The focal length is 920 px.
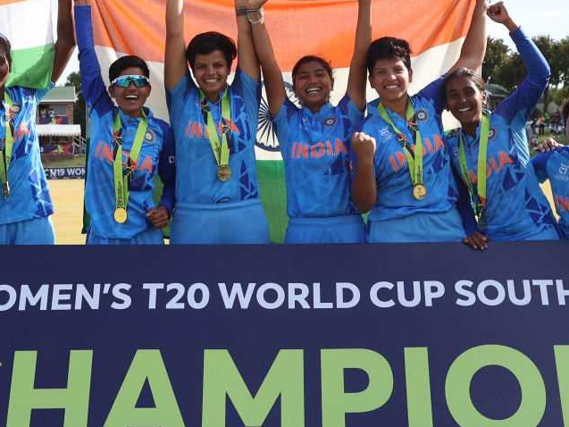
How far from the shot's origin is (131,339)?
13.4 feet

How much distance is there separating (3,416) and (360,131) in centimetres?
218

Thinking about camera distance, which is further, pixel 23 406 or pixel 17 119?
pixel 17 119

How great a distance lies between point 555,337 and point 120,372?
6.34ft

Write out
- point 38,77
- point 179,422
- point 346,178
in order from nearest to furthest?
point 179,422 < point 346,178 < point 38,77

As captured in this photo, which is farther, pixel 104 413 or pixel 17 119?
pixel 17 119

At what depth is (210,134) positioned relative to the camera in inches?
192

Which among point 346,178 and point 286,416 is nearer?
point 286,416

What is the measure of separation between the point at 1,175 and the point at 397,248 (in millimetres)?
2216

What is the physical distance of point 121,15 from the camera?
631 centimetres

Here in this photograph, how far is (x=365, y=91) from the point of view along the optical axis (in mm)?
5298

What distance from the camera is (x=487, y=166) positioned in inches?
189

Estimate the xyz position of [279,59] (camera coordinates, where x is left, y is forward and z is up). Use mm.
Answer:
(38, 6552, 1104)

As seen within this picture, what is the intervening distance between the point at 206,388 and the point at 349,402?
0.61 metres

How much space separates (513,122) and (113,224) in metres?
2.24

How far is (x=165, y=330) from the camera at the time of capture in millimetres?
4103

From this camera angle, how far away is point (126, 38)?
631cm

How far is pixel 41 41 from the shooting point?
234 inches

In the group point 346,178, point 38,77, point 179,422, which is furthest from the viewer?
point 38,77

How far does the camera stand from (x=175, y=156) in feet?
16.5

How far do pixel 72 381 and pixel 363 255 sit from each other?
142 centimetres

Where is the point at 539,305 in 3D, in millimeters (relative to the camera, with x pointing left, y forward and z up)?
(-1168, 4202, -417)

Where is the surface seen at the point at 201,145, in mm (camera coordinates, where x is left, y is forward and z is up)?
(441, 4880, 365)
